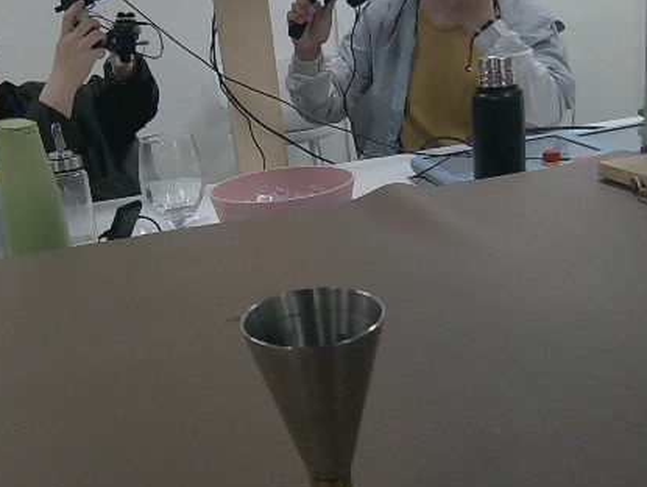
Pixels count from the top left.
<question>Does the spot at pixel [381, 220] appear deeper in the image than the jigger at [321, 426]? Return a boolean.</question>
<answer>true</answer>
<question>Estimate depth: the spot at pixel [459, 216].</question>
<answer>~28.5 inches</answer>
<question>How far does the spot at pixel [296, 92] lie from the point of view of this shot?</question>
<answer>~65.3 inches</answer>
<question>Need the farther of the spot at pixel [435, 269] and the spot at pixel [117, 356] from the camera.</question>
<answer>the spot at pixel [435, 269]</answer>
